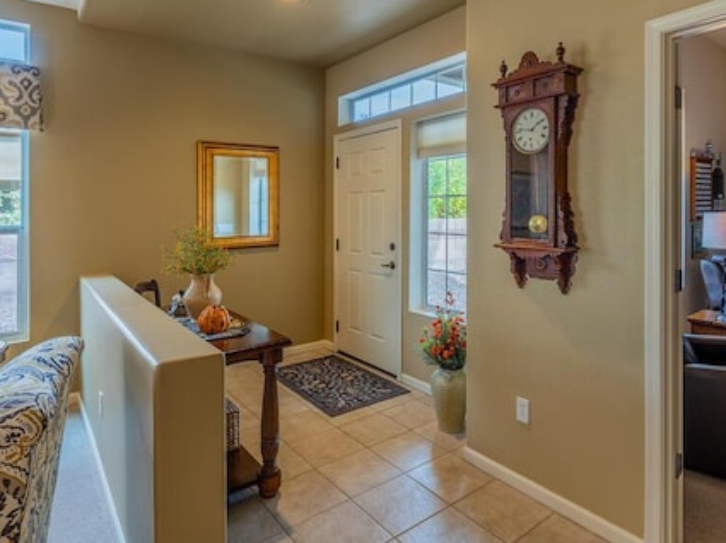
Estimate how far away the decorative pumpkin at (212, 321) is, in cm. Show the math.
Opposite edges: (197, 319), (231, 319)
True size ≈ 17.2 cm
Size in the image = 231 - 197 = 34 px
Focal length ≈ 480 px
Depth = focal length · true size / size in the image = 480 · 17.2 / 34 = 242.8 cm
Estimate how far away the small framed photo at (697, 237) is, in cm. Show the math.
Opposite edges: (698, 218), (699, 258)
True size ≈ 36.8 cm
Size in the image = √((699 - 698)² + (258 - 218)²) = 40 px
Depth = focal length · true size / size in the image = 480 · 36.8 / 40 = 441.6 cm
